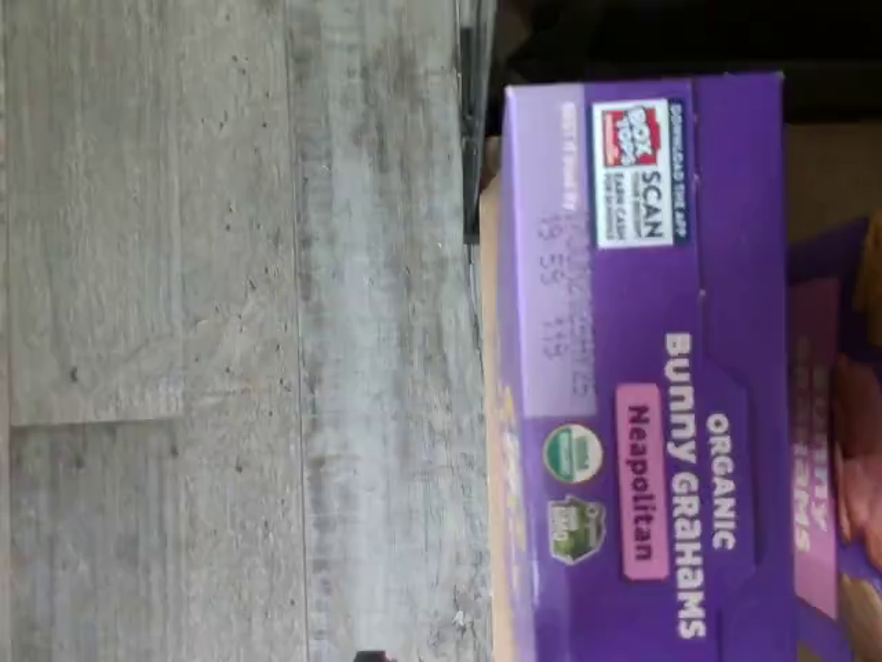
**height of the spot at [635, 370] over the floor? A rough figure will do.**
about 28 cm

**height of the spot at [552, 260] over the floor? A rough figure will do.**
about 27 cm

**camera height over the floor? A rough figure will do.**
about 41 cm

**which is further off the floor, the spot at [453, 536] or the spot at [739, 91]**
the spot at [739, 91]

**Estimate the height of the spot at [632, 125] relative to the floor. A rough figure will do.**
about 28 cm

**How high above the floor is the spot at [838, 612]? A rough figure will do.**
about 16 cm

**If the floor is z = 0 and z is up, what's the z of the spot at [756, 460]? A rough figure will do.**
about 28 cm

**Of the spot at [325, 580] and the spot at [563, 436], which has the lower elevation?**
the spot at [325, 580]

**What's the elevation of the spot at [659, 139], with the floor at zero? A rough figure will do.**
about 28 cm

